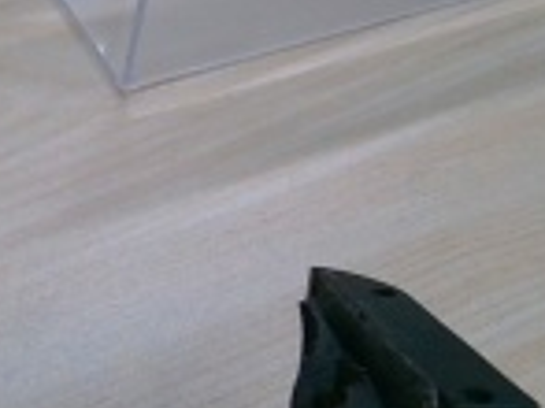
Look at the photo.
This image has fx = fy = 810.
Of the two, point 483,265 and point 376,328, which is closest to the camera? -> Point 376,328.
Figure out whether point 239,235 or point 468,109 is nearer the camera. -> Point 239,235.
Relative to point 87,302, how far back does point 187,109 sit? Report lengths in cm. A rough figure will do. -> 4 centimeters.
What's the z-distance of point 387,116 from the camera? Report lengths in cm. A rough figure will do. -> 21 centimeters.
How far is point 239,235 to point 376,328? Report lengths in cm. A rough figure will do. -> 9 centimeters.
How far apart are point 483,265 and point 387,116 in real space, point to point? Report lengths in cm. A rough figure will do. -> 5 centimeters.
